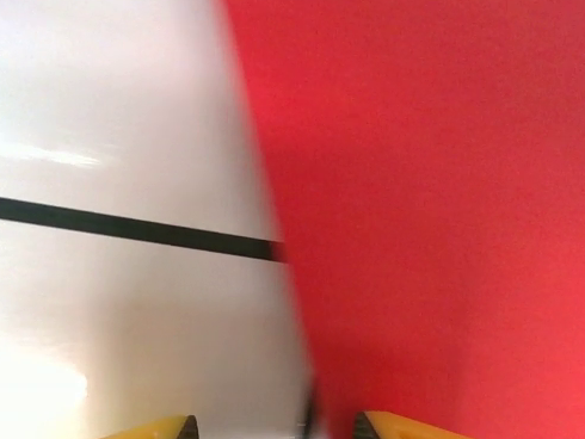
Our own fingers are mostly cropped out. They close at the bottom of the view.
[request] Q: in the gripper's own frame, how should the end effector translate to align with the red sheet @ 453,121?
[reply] Right 3.4 cm, up 5.6 cm.
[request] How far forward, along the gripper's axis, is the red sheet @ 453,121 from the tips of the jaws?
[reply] About 2.6 cm.
